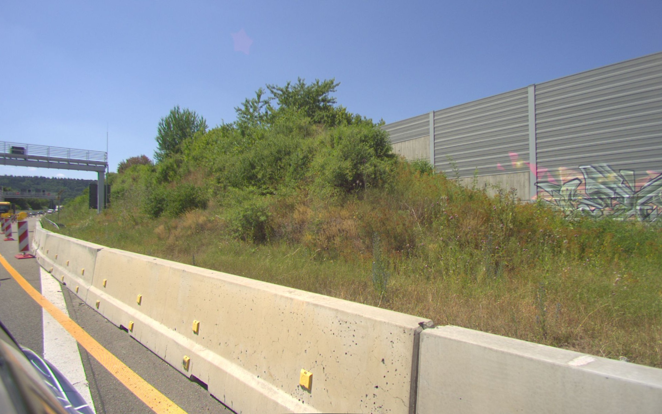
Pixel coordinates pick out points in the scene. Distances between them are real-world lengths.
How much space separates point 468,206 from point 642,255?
11.3 ft

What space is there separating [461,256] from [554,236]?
3140 millimetres

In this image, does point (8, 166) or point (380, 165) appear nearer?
point (380, 165)

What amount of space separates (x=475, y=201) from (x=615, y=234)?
2824 mm

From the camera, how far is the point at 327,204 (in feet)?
35.8

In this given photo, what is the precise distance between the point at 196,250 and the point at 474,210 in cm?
936

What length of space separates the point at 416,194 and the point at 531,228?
279 centimetres

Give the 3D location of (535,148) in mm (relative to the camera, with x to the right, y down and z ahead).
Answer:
(7340, -1928, 12016)

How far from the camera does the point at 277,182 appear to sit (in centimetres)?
1368

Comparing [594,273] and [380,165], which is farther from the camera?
[380,165]

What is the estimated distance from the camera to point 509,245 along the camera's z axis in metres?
7.97

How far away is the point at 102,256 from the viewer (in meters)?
5.43

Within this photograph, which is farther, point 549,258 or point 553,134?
point 553,134

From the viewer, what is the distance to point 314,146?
14.0 m

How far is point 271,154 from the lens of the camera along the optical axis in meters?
14.5

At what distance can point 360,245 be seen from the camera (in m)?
8.63

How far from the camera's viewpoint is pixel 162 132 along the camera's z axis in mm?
39961

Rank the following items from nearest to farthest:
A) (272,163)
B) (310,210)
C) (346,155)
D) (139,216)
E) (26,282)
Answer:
(26,282) < (310,210) < (346,155) < (272,163) < (139,216)

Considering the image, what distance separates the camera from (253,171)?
552 inches

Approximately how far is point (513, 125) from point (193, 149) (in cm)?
3068

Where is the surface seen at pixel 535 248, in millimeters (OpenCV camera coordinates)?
(4714, 934, 7730)

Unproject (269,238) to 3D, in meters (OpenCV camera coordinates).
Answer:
(-1.79, 1.01, 10.84)

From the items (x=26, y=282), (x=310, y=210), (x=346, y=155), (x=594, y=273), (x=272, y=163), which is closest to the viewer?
(x=594, y=273)
